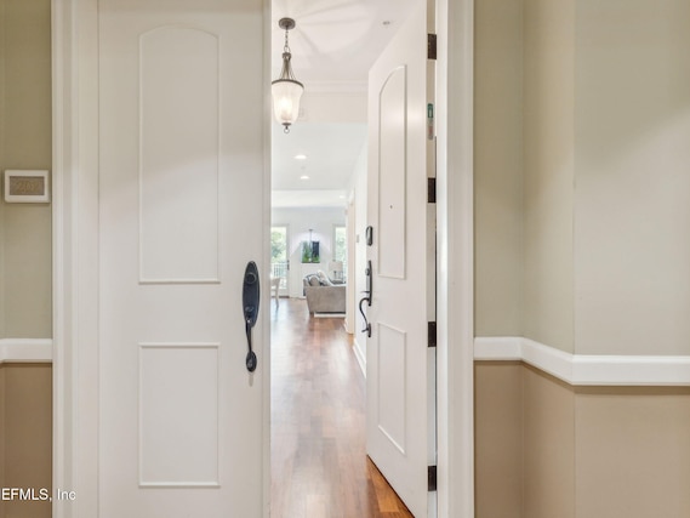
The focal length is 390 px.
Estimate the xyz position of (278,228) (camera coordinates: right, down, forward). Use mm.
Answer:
(-2239, -1009, 12850)

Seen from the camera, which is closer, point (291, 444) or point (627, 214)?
point (627, 214)

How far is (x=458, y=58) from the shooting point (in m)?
1.52

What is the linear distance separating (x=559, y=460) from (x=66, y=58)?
2.32 m

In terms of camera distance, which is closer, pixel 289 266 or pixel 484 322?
pixel 484 322

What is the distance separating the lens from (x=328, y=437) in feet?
8.96

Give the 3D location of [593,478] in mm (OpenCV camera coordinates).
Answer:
(794, 704, 1277)

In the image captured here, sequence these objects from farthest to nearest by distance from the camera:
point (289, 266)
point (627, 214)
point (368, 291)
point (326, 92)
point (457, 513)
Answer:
point (289, 266), point (326, 92), point (368, 291), point (457, 513), point (627, 214)

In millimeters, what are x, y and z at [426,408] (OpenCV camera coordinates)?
(356, 660, 1732)

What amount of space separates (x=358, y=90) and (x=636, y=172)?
3088 mm

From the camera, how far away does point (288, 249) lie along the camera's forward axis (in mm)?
12917

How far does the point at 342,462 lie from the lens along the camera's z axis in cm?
238

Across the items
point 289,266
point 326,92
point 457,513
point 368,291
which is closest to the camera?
point 457,513

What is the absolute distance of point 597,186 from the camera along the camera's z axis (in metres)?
1.26

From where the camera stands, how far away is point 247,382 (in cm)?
159

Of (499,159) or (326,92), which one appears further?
(326,92)

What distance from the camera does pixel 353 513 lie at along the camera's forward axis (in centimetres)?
191

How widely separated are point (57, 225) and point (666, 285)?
2129 millimetres

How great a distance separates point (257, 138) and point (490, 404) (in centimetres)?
142

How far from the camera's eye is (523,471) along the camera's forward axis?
1535 millimetres

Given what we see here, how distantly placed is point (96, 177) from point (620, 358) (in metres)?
2.01

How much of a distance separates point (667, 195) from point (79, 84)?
84.1 inches

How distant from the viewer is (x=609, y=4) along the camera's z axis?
1267mm
